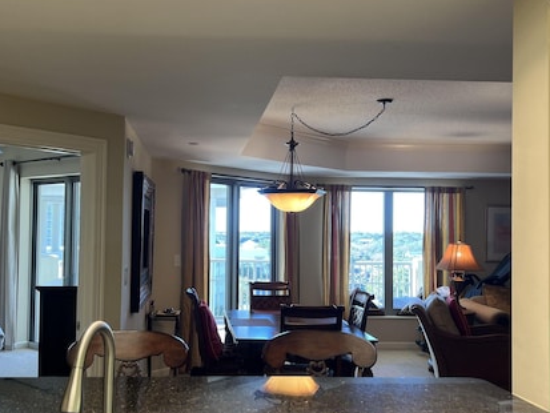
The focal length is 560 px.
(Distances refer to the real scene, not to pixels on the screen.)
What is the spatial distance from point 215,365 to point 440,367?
169cm

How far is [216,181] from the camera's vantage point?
655cm

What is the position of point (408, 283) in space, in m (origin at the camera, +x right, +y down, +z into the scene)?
(1.79, 1.04, 7.70)

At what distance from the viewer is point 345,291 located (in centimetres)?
732

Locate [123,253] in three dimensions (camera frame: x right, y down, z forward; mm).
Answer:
(-1044, 325, 3758)

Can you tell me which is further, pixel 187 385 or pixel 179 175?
pixel 179 175

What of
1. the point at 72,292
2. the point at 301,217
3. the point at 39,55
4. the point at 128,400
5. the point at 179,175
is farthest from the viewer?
the point at 301,217

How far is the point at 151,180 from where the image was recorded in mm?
5112

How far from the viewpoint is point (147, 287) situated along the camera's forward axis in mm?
5023

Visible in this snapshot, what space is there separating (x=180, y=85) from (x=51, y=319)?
6.46 ft

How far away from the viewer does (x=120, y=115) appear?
356 cm

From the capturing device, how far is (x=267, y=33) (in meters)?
2.12

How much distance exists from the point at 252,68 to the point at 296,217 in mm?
4694

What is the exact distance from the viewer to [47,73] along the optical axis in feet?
8.50

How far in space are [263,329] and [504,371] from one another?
1811mm

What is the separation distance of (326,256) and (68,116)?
459 cm

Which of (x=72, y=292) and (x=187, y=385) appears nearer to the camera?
(x=187, y=385)

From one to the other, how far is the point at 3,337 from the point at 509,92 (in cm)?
560

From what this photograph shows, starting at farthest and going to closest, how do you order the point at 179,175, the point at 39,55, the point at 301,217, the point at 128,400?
the point at 301,217 → the point at 179,175 → the point at 39,55 → the point at 128,400

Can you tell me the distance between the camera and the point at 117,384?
1717 millimetres

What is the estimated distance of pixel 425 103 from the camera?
4802 millimetres

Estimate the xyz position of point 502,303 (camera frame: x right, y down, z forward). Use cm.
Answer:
(243, 104, 619)
